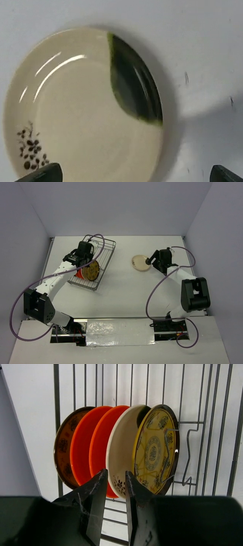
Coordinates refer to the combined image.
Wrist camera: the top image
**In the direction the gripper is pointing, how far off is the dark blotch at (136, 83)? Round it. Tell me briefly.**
8 cm forward.

